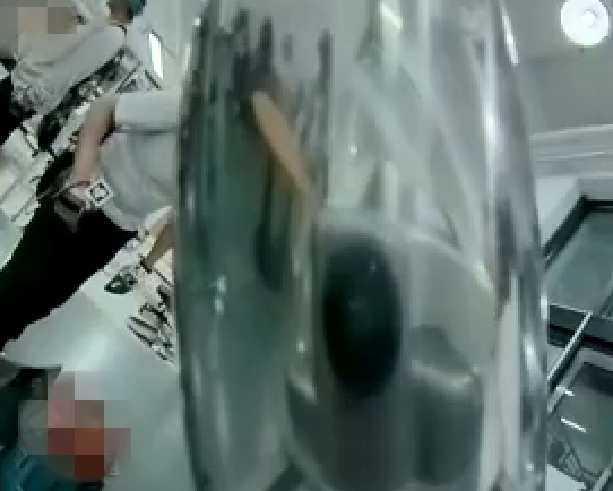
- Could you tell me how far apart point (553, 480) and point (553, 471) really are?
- Approximately 0.06 meters.
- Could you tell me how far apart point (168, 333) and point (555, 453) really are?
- Approximately 4.97 meters.
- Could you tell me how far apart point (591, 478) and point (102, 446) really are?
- Approximately 2.49 meters.
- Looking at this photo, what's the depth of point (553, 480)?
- Approximately 1.44 meters.
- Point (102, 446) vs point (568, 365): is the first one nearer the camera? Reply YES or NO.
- YES.
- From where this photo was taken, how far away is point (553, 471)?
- Approximately 1.48 meters.
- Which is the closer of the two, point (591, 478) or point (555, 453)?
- Point (591, 478).
